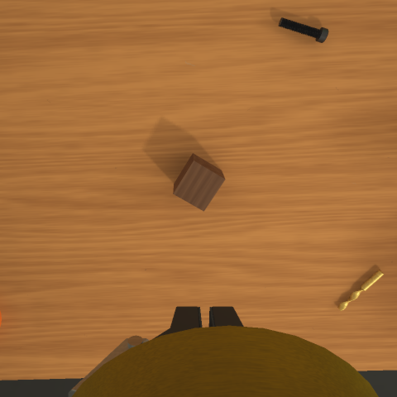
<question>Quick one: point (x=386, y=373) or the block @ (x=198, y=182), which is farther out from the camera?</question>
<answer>point (x=386, y=373)</answer>
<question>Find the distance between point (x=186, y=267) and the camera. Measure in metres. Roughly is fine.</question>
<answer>about 0.41 metres</answer>
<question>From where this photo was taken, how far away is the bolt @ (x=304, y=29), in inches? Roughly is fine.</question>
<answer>about 13 inches</answer>
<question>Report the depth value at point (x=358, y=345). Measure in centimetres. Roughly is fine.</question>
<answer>about 46 centimetres</answer>
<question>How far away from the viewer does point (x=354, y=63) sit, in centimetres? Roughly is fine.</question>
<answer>about 35 centimetres</answer>
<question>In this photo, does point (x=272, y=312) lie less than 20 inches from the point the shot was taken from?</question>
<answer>yes</answer>
